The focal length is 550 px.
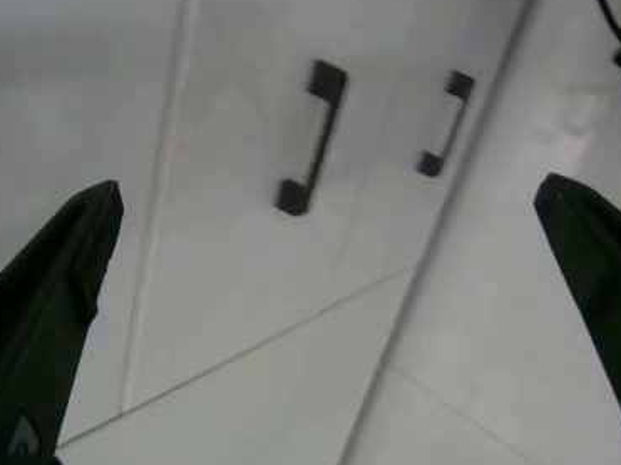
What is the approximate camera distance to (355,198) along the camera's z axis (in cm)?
41.2

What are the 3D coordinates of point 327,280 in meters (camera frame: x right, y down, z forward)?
(0.013, 0.038, 0.434)

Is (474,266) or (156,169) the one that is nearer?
(156,169)

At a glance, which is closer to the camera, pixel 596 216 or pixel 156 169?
pixel 596 216

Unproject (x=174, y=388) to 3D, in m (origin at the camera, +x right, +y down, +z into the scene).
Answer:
(-0.089, 0.103, 0.357)

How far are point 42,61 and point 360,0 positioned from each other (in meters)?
0.19

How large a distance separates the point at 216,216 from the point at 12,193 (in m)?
0.12

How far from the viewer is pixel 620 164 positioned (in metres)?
0.60

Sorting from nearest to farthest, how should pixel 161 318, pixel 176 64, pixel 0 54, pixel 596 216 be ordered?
pixel 596 216 → pixel 0 54 → pixel 176 64 → pixel 161 318

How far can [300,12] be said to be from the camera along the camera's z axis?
0.952ft

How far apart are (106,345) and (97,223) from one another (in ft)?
0.68

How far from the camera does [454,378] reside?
0.76 meters

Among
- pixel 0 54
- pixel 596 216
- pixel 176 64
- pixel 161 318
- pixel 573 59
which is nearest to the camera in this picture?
pixel 596 216

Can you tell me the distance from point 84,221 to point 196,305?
23.5cm

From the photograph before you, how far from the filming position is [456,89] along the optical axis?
0.46 m

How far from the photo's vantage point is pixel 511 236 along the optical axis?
67.7cm

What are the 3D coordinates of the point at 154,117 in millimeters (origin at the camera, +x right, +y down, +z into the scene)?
(-73, -53, 253)

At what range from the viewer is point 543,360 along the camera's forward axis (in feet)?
2.25

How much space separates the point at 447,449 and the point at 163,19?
726 millimetres

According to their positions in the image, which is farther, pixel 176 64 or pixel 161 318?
pixel 161 318

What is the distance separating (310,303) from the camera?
432 mm

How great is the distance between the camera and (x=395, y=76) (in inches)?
15.01

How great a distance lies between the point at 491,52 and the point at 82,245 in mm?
447
